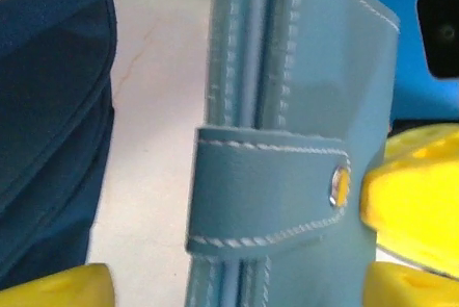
Operator: Moving 0.04 meters along the pointing direction, do the gripper's fingertips overshoot the backpack at x=7, y=39? (yes/no)
Robot: No
Operator: Tell me if the backpack at x=7, y=39 is on the right or left side of the gripper as shown in the photo.
Robot: left
Operator: So the gripper's too close to the backpack at x=7, y=39 — which way should it move in the image, up or down?
Robot: down
